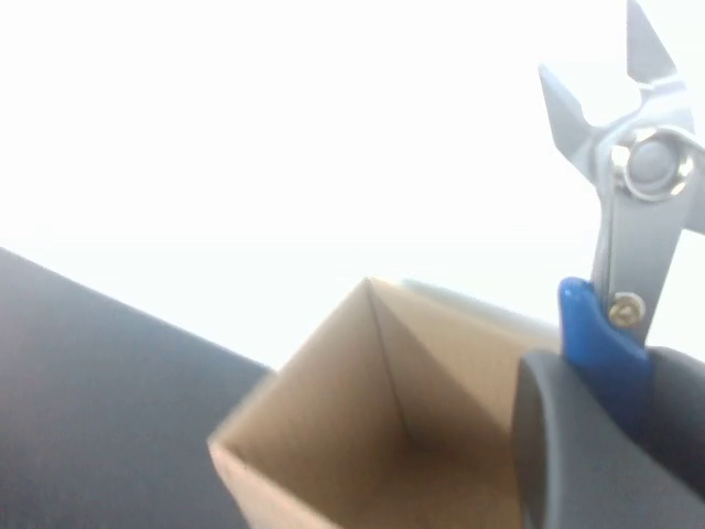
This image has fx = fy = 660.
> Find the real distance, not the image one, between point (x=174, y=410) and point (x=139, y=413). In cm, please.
4 cm
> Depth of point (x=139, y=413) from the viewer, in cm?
63 cm
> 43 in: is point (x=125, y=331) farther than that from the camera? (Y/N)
N
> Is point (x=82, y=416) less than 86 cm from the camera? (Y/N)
Y
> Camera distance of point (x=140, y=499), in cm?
55 cm
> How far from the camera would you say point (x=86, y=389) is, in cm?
66 cm
